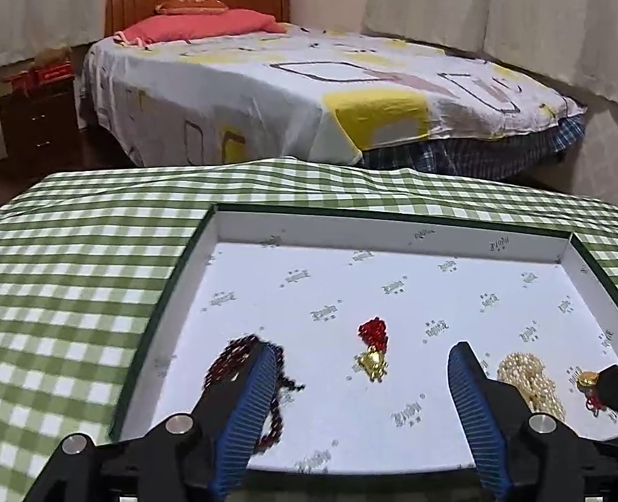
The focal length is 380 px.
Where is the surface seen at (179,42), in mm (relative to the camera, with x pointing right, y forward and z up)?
(-631, 1483, 955)

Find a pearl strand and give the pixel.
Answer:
[528,384]

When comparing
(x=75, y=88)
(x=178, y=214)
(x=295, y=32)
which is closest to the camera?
(x=178, y=214)

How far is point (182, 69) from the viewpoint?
0.768 metres

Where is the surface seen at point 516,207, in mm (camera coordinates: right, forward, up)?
(271, 440, 59)

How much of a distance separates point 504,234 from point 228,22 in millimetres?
2014

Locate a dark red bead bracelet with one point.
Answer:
[232, 360]

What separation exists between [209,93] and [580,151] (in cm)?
153.4

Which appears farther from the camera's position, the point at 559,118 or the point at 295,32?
the point at 295,32

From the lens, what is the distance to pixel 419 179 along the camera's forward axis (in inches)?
19.09

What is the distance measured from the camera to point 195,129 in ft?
2.474

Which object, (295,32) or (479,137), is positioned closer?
(479,137)

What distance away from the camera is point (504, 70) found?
129.2cm

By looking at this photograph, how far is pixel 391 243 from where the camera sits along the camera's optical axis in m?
0.305

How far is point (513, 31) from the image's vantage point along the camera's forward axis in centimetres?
128.9

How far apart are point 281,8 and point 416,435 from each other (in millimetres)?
2928

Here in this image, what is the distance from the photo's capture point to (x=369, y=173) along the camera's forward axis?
1.609 ft

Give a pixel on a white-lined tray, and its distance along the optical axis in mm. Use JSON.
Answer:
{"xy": [496, 247], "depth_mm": 302}

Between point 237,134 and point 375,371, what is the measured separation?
0.534m

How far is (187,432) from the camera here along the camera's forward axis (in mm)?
71

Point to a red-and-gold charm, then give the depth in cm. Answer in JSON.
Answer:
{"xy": [374, 346], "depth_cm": 22.0}

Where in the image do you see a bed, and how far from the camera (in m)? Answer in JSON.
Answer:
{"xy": [314, 96], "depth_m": 0.494}
